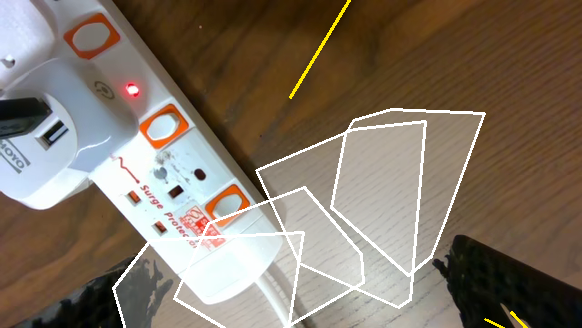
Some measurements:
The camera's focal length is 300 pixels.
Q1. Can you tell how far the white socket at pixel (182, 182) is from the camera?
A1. 16.0 centimeters

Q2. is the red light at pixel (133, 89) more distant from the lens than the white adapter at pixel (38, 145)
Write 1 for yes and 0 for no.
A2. 1

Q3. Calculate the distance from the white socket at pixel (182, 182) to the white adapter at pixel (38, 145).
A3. 6.3 centimeters

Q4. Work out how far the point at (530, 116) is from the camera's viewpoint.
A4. 16.7 centimeters

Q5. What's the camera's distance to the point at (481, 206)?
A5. 18.3 centimeters

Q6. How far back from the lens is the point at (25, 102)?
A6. 11.3 centimeters

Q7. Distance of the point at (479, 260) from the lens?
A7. 7.7 centimeters

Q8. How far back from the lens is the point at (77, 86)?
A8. 12.0 centimeters

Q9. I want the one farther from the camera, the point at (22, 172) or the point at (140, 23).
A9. the point at (140, 23)

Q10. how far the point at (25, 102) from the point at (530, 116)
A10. 24.6 centimeters

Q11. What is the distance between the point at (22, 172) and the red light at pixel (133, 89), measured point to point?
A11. 6.0 centimeters

